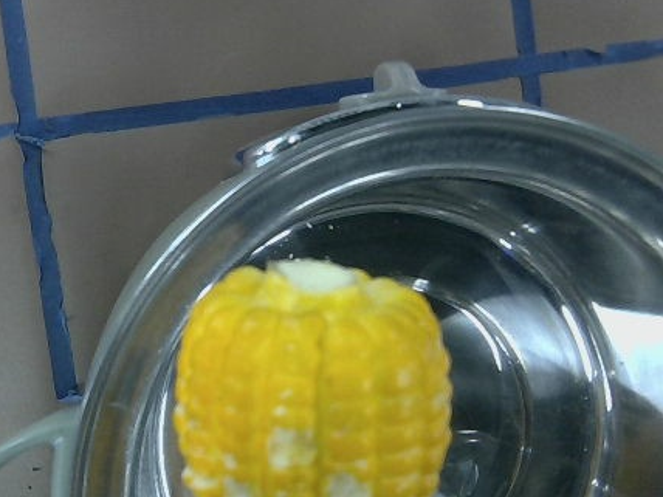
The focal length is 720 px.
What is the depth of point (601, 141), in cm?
21.9
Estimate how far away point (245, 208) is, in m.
0.21
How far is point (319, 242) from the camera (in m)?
0.30
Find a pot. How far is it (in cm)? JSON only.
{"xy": [575, 268], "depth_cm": 27.1}
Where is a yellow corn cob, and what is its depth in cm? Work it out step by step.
Pixel: (313, 384)
Edges: (183, 453), (445, 453)
Size in pixels = 445 - 183 = 262 px
Actual size ≈ 4.6 cm
Distance from the camera = focal length * actual size / size in pixels = 720 * 4.6 / 262 = 12.6 cm
